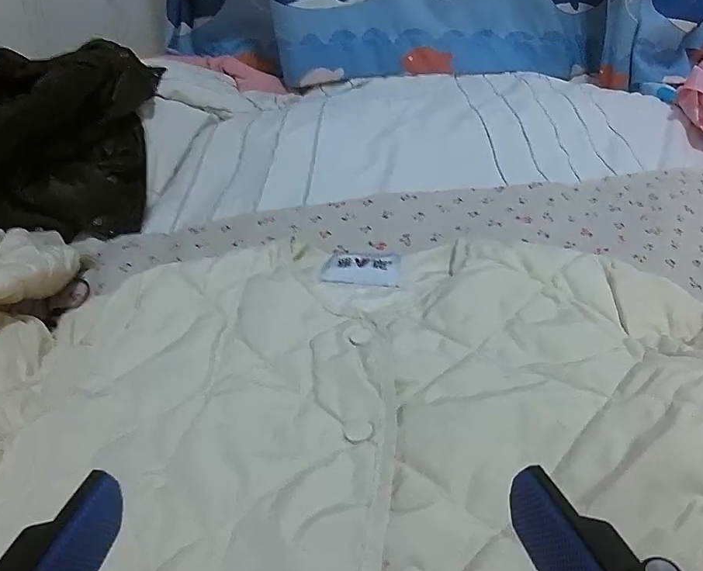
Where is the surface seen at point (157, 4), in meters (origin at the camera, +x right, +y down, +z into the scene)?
(-0.421, -0.659, 0.893)

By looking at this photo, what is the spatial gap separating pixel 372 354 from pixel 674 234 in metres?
0.374

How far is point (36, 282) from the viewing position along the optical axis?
36.2 centimetres

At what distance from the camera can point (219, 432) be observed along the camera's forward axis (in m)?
0.259

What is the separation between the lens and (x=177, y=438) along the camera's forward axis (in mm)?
257

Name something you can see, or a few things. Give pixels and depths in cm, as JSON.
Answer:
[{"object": "cream quilted jacket", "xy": [314, 413], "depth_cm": 27.0}, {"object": "white striped quilt", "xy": [431, 141], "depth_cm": 63.8}]

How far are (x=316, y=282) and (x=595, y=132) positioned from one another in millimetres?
518

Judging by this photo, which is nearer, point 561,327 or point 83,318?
point 561,327

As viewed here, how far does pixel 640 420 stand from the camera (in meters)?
0.208

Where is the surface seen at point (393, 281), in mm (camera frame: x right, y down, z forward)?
(35, -4, 407)

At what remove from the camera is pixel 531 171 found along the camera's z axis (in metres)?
0.589

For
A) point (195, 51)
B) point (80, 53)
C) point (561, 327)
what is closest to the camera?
point (561, 327)

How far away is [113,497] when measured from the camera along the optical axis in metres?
0.098

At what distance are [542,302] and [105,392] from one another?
32.5cm

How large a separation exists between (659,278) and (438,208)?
256 millimetres

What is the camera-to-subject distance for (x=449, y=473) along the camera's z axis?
0.224 metres

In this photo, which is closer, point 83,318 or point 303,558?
point 303,558

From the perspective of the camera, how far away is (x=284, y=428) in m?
0.260
